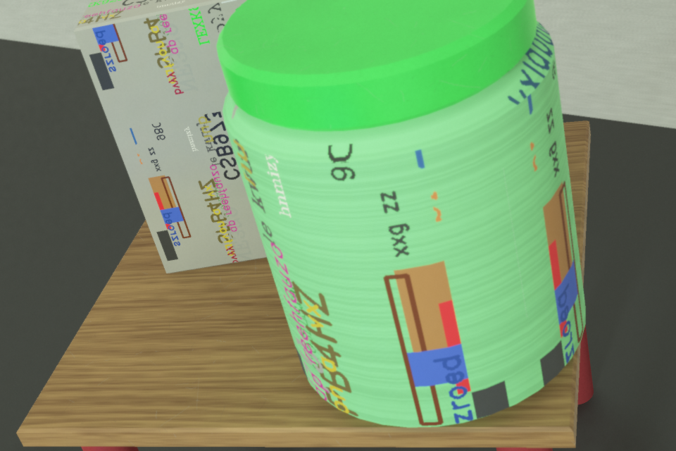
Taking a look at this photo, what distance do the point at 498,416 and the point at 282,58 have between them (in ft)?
0.386

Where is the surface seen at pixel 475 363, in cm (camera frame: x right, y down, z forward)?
(3.6, 3.6, 28.2)

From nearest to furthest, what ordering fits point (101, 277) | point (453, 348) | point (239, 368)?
point (453, 348) < point (239, 368) < point (101, 277)

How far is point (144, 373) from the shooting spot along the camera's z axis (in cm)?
35.0

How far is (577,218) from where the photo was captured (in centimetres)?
36.8

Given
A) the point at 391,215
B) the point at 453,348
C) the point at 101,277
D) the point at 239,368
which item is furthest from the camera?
the point at 101,277

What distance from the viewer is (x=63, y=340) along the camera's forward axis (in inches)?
23.64

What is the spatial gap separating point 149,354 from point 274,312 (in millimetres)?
44

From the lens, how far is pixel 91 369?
1.174 ft

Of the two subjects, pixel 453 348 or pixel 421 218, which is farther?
pixel 453 348

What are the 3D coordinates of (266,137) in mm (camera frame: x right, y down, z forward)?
(-17, -21, 261)

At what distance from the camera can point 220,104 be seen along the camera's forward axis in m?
0.354

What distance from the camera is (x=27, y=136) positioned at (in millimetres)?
836

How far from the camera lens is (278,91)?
9.79 inches

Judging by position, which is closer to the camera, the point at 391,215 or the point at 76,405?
the point at 391,215

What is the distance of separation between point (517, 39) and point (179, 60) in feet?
0.432

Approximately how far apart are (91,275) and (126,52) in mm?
327

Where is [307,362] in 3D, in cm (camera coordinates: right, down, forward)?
(-0.9, 3.9, 30.9)

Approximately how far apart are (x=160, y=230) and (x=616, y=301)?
24.6 centimetres

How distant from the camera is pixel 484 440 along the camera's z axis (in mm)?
299

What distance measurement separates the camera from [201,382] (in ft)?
1.115

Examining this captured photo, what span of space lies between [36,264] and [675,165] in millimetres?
389
